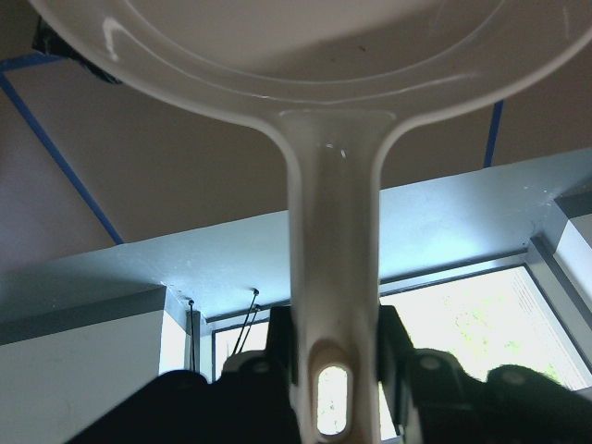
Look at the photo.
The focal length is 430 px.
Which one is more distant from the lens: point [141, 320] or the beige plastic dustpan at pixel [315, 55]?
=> Point [141, 320].
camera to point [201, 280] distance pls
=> Approximately 188.2 centimetres.
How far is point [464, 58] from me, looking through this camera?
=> Approximately 18.5 centimetres.
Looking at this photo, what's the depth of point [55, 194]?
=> Approximately 48.6 centimetres.
